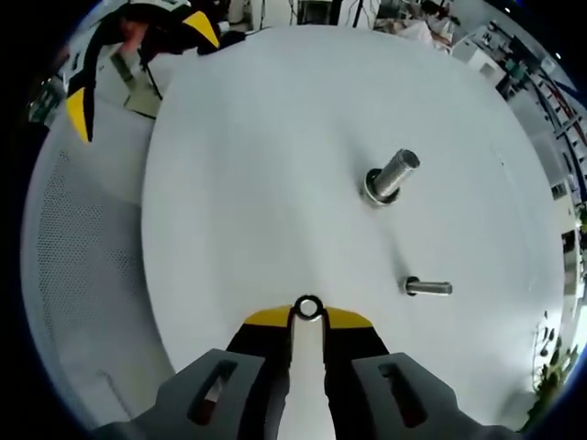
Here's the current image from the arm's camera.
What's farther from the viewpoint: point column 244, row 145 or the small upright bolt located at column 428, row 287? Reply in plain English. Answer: Between point column 244, row 145 and the small upright bolt located at column 428, row 287, the greater distance from the camera belongs to point column 244, row 145.
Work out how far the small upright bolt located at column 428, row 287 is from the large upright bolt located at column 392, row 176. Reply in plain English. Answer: The small upright bolt located at column 428, row 287 and the large upright bolt located at column 392, row 176 are 3.4 in apart.
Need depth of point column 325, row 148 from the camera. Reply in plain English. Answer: Point column 325, row 148 has a depth from the camera of 7.2 in.
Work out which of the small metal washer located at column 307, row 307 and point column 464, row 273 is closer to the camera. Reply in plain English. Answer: Of the small metal washer located at column 307, row 307 and point column 464, row 273, the lower depth value goes to the small metal washer located at column 307, row 307.
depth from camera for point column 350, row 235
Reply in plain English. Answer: Seen from the camera, point column 350, row 235 lies at a depth of 6.4 in.
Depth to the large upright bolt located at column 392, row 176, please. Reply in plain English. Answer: The estimated depth of the large upright bolt located at column 392, row 176 from the camera is 5.0 in.
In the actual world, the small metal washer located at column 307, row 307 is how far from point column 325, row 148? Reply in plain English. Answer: The distance of the small metal washer located at column 307, row 307 from point column 325, row 148 is about 5.7 in.
